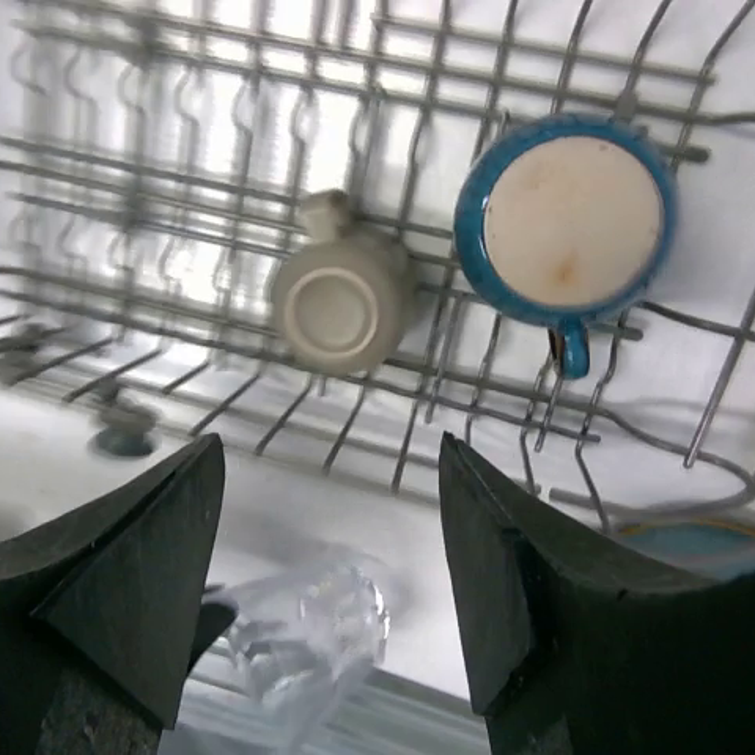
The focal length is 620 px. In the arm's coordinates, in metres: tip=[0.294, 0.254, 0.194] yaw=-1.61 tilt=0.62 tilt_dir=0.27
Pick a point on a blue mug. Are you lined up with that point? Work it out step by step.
Blue mug: at (567, 205)
Going straight down, the gripper lands at: (405, 332)
Gap right in the picture ≈ 0.061 m
Gap up in the picture ≈ 0.054 m
Picture right, in the arm's axes = (cos(yaw), sin(yaw)) = (cos(-1.61), sin(-1.61)) = (-0.039, -0.999)
Picture up, in the arm's axes = (-sin(yaw), cos(yaw)) = (0.999, -0.039)
Move = gap right · picture right + gap up · picture up = 0.061 · (-0.039, -0.999) + 0.054 · (0.999, -0.039) = (0.052, -0.063) m
New position = tip + move = (0.294, 0.254) + (0.052, -0.063) = (0.346, 0.191) m
Distance to move = √(0.052² + (-0.063)²) = 0.082 m
Lined up (within 0.02 m)? 0.082 ≥ 0.02, so no
